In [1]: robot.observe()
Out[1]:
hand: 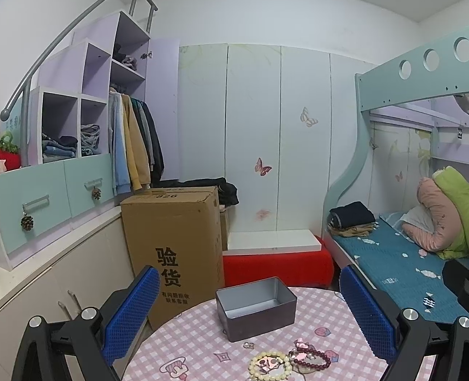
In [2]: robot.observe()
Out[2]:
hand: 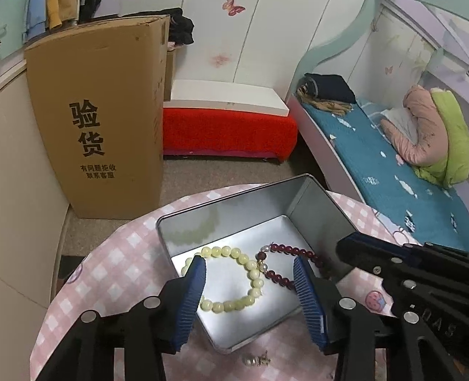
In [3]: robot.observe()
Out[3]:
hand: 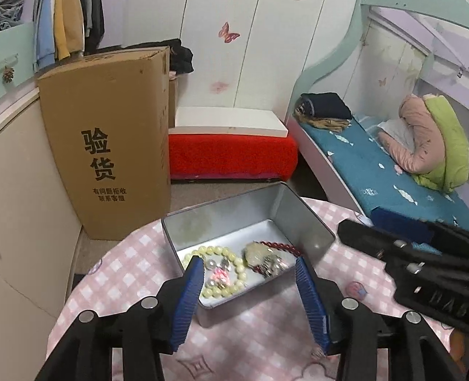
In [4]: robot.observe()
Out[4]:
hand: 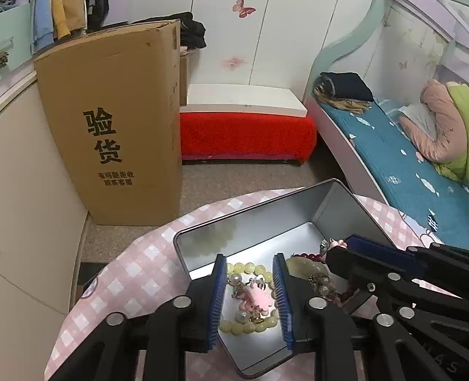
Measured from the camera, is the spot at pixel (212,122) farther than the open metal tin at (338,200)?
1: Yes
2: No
1
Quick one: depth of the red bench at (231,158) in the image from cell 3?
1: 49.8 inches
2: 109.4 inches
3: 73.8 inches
1
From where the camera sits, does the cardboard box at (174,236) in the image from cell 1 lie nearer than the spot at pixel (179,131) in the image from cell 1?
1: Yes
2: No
1
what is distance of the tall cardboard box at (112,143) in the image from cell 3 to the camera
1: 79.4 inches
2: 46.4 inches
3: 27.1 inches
3
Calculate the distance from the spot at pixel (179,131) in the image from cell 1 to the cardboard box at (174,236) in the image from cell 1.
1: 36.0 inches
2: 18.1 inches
1
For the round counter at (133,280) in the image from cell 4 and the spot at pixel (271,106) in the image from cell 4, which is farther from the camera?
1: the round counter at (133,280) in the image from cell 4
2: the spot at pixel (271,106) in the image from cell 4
2
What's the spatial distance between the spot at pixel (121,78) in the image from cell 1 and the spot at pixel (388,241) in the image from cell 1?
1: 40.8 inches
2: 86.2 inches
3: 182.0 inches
2
